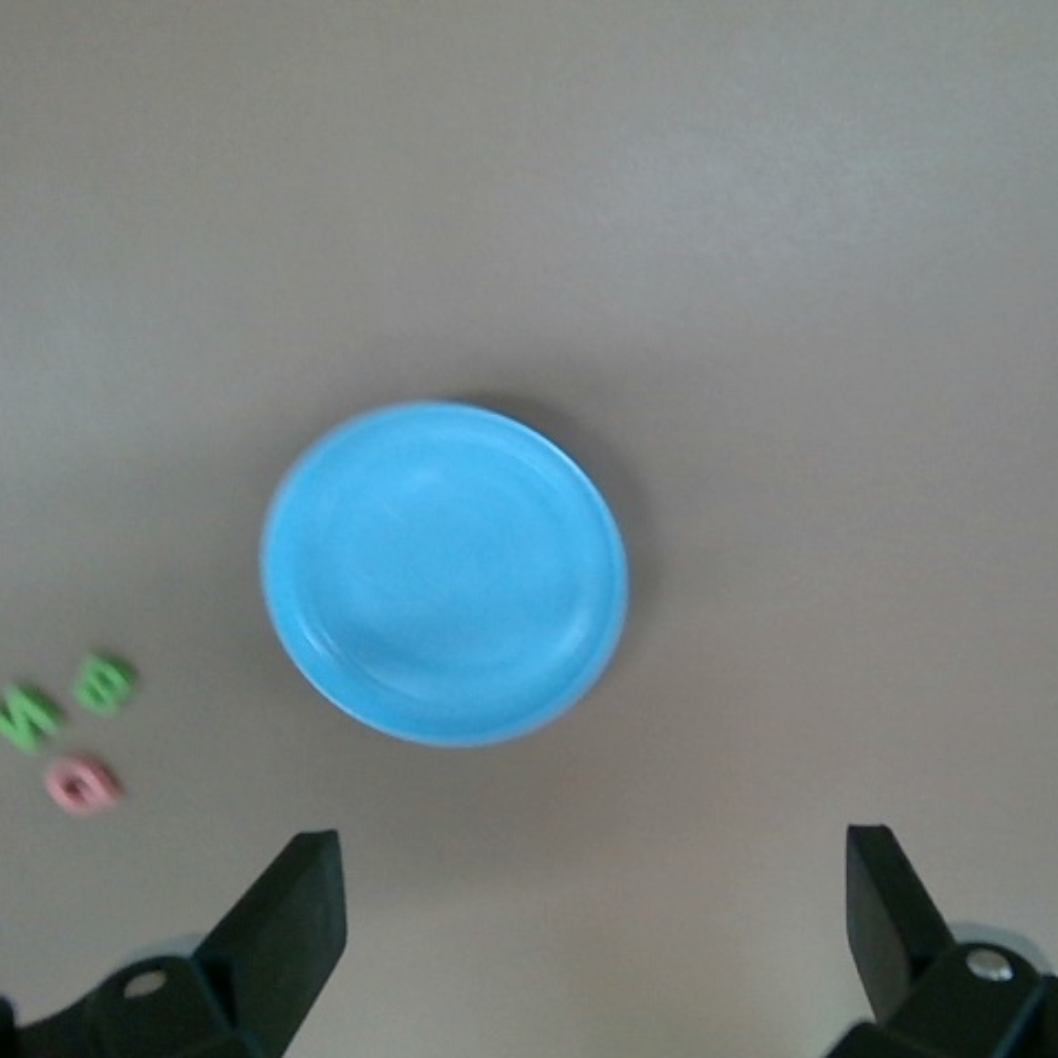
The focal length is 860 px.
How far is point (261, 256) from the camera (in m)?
0.45
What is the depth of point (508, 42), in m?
0.42
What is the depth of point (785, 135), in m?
0.43
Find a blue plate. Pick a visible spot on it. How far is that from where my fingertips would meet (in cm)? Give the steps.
Where the fingertips would meet: pixel (594, 843), depth: about 16.4 cm
Blue plate: pixel (448, 560), depth: about 48.8 cm
Ahead = object depth - fingertip depth = 48.8 - 16.4 = 32.4 cm
Right of the fingertips: about -10.5 cm
Down from the fingertips: about -4.4 cm
Total distance = sqrt(ahead^2 + right^2 + down^2) = sqrt(32.4^2 + (-10.5)^2 + (-4.4)^2) = 34.3 cm
